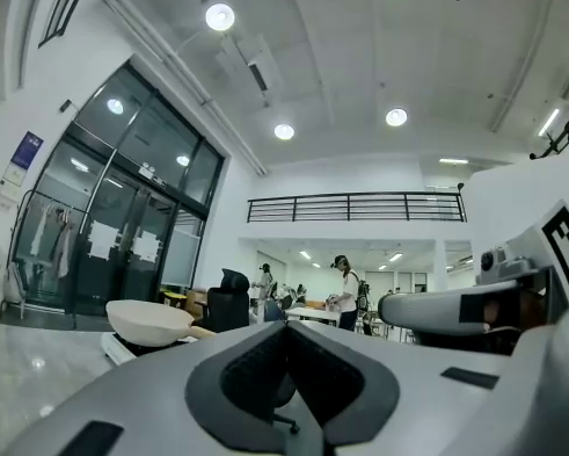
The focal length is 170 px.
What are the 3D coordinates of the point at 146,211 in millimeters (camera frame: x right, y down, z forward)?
(-2594, -328, 2809)

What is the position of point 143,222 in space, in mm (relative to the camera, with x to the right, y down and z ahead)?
(-2618, -130, 2741)

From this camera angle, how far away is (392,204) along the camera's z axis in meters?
3.99

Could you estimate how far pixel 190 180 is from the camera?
3.89 metres

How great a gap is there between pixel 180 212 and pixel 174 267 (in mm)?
1223

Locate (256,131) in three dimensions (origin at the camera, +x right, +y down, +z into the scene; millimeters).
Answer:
(-899, -3127, 5270)

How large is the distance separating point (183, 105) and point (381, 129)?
5.35 metres

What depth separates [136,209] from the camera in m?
2.61

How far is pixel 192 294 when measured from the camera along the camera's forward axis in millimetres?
3266

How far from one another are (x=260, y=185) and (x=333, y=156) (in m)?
2.50

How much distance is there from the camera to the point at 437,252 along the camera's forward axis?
319.8cm

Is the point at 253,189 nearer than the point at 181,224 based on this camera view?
No

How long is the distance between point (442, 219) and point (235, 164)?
576.7 cm

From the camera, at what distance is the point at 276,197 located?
5.16m

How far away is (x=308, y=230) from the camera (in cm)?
449.6

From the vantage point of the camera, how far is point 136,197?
8.528 ft

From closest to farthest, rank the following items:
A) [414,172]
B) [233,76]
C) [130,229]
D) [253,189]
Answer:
[130,229]
[233,76]
[414,172]
[253,189]

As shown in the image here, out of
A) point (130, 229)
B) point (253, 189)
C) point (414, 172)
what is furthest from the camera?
point (253, 189)

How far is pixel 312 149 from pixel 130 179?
478.7cm

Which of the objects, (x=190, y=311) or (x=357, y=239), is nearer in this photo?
(x=190, y=311)

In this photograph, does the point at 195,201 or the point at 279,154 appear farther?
the point at 279,154

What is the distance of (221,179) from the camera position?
458.5 centimetres

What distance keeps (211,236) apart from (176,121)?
2868mm
